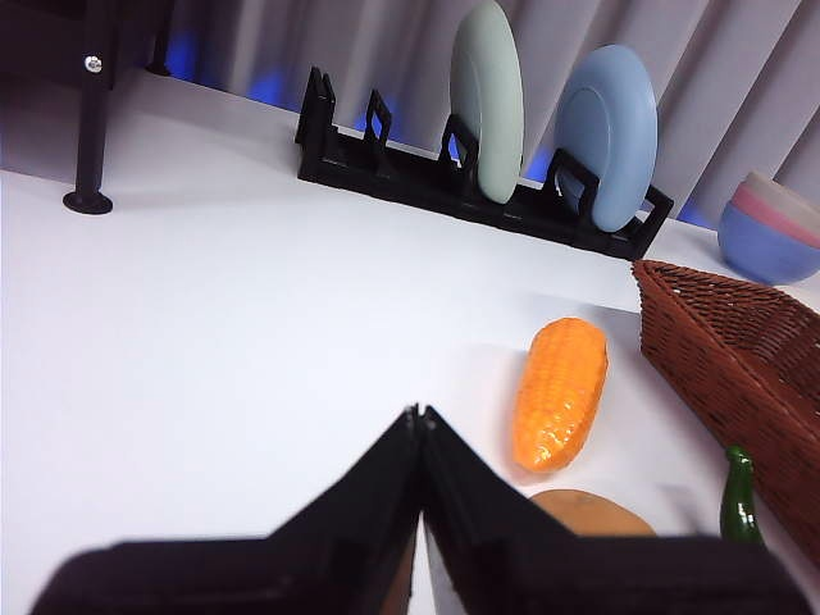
* **vertical aim offset for the potato at (591, 515), gripper frame:** 74 mm down
* **fingertips → the corn at (560, 391):** 189 mm
* **the potato at (591, 515) left-right relation to gripper:** right
* **measured depth of the potato at (591, 515):** 213 mm
